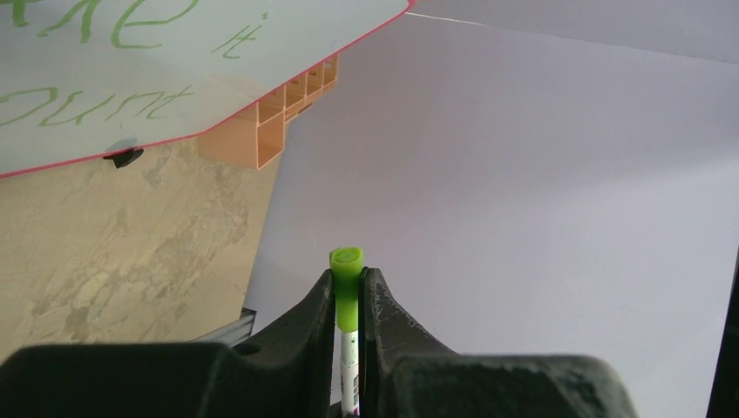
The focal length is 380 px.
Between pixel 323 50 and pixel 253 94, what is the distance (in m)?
0.094

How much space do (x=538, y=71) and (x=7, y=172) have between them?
858 mm

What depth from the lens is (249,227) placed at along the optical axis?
2.416 feet

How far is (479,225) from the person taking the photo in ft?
2.583

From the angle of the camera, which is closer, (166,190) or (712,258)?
(166,190)

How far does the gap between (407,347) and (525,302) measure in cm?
76.5

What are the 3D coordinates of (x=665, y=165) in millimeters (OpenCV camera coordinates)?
(588, -96, 749)

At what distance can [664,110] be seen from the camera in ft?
2.489

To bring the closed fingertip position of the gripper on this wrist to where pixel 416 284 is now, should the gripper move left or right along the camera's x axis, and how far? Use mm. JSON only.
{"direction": "right", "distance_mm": 94}

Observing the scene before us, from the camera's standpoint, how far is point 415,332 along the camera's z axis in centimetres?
8.6

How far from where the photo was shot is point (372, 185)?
2.702ft

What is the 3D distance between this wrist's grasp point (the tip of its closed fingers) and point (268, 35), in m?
0.191

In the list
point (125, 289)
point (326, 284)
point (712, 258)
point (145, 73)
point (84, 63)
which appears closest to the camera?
point (326, 284)

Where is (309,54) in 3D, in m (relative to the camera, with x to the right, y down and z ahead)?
(-0.063, -0.152, 0.359)

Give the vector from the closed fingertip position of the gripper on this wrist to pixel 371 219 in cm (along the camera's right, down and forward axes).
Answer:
(0.0, -0.9, 66.9)

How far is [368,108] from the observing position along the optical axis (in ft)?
2.758

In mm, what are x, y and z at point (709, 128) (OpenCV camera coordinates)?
(674, -170, 745)

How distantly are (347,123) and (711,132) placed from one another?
2.449 ft

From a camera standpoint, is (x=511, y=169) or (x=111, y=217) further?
(x=511, y=169)

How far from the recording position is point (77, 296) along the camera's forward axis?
37.8 cm

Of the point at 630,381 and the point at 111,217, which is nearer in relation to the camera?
the point at 111,217

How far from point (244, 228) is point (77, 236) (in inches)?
13.89

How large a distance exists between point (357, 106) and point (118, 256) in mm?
571

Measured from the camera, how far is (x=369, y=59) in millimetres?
850

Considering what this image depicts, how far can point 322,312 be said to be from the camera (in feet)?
0.323

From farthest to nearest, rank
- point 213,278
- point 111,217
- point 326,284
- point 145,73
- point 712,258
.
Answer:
point 712,258 > point 213,278 > point 111,217 > point 145,73 > point 326,284

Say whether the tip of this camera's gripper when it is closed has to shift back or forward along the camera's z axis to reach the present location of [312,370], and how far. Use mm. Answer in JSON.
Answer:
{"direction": "back", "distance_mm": 71}
